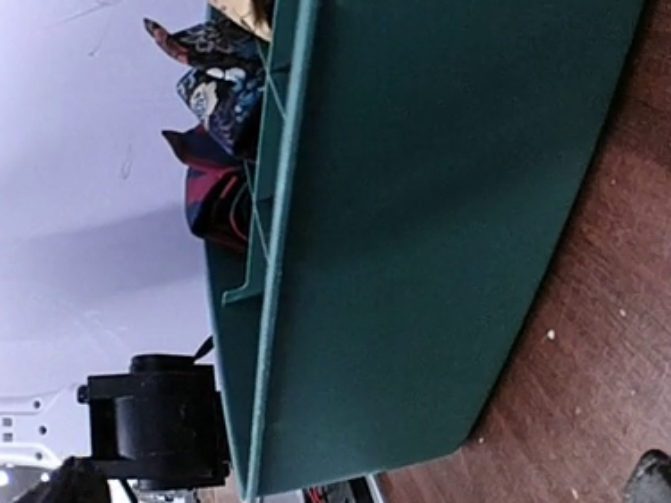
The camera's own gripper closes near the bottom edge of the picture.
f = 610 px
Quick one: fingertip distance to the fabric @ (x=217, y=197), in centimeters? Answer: 21.9 cm.
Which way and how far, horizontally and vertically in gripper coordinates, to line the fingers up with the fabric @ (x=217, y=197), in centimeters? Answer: Left by 7.1 cm, down by 4.1 cm.
